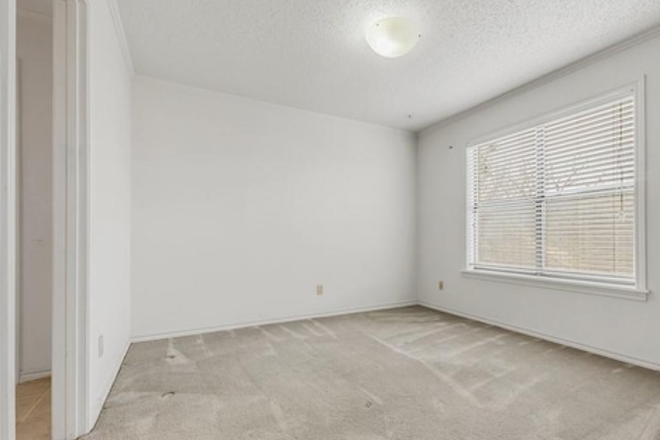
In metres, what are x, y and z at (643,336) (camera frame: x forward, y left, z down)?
(2.32, -2.22, 0.82)

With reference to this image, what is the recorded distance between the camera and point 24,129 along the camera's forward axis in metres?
2.71

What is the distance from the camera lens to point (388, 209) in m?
4.61

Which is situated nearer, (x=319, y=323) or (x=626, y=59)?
(x=626, y=59)

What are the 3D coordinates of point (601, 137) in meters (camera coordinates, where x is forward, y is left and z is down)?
(2.63, -2.15, -0.65)

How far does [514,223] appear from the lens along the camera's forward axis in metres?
3.42

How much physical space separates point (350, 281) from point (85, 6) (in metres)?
3.36

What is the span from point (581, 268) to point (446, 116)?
88.3 inches

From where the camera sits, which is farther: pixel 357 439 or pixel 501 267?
pixel 501 267

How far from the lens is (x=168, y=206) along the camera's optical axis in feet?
11.5

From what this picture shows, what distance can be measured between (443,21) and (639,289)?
7.54 feet

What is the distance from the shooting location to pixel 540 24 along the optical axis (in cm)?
227

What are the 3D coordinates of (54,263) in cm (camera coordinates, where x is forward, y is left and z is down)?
(177, 121, 19)

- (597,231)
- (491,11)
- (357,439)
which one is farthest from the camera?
(597,231)

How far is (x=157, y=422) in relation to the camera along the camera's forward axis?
75.7 inches

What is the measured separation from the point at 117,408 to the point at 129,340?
128cm

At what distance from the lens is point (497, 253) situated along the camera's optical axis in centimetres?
363

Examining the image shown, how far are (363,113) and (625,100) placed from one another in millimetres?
2506

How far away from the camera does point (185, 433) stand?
1.80m

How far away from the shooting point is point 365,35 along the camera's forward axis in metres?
2.50

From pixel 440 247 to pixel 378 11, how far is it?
287cm

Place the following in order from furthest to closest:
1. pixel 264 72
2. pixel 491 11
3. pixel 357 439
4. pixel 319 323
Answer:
pixel 319 323, pixel 264 72, pixel 491 11, pixel 357 439

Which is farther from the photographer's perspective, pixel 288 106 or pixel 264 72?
pixel 288 106
